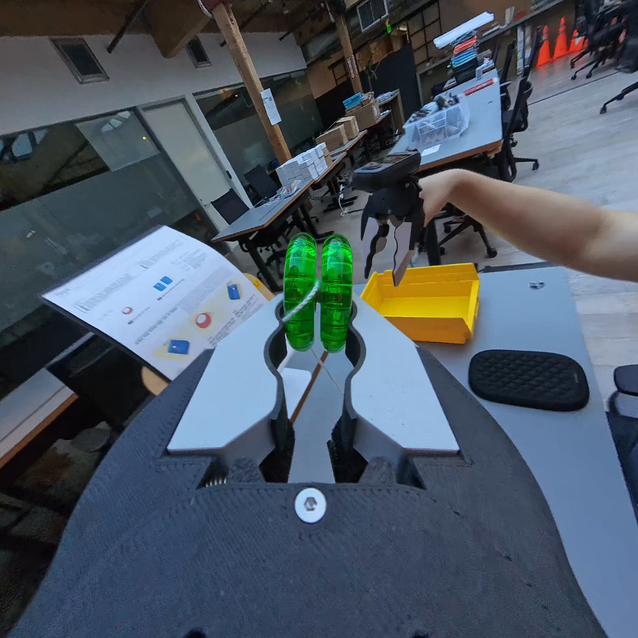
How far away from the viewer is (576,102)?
3690 mm

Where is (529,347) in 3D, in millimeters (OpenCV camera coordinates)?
(459, 62, 584)

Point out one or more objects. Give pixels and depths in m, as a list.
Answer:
- green yoyo (317, 293): 0.120 m
- grey table (538, 321): 0.623 m
- yellow bin (428, 303): 0.809 m

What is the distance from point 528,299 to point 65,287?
1.015 m

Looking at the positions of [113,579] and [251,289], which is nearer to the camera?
[113,579]

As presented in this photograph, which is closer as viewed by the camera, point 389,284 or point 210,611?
point 210,611

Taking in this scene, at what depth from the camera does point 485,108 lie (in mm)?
2006

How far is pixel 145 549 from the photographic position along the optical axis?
0.045m

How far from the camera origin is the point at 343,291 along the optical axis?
0.113 m

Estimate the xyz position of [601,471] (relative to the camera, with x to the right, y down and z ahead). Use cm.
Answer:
(42.0, 22.6, 39.8)

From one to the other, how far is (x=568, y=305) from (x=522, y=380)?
25.7 centimetres

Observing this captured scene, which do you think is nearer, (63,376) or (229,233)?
(63,376)

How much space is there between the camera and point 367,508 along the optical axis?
5.0 centimetres

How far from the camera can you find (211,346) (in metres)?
0.560

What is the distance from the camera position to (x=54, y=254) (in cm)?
310.2

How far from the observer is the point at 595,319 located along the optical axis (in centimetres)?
133.4

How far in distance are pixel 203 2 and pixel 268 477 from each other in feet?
18.233

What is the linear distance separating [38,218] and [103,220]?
2.050ft
